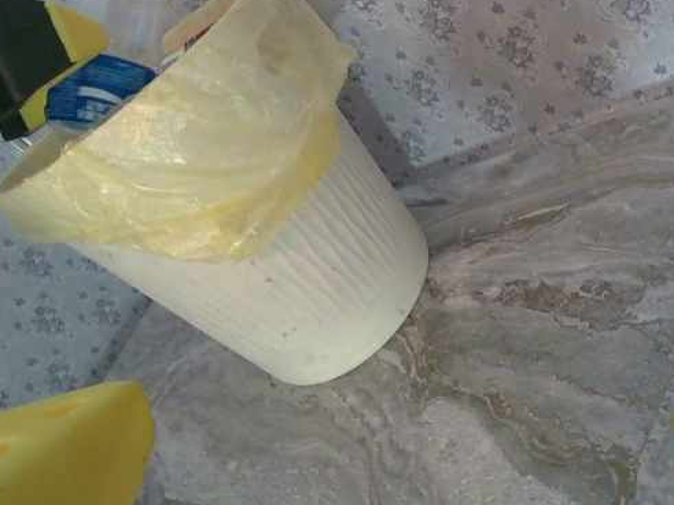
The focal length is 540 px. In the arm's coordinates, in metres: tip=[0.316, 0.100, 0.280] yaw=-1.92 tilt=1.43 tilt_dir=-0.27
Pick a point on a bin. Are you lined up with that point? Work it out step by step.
Bin: pixel (310, 282)
Spot straight below the gripper: below the picture
Offset right in the picture ≈ -0.180 m
Offset up in the picture ≈ 0.261 m
Picture right, in the arm's axes = (cos(yaw), sin(yaw)) = (cos(-1.92), sin(-1.92)) = (-0.342, -0.940)
Picture up, in the arm's axes = (-sin(yaw), cos(yaw)) = (0.940, -0.342)
Move = offset right · picture right + offset up · picture up = -0.180 · (-0.342, -0.940) + 0.261 · (0.940, -0.342) = (0.307, 0.080) m
Goal = tip + move = (0.316, 0.100) + (0.307, 0.080) = (0.623, 0.180) m
Distance to move = √(0.307² + 0.080²) = 0.317 m
Lined up (within 0.02 m)? 0.317 ≥ 0.02, so no
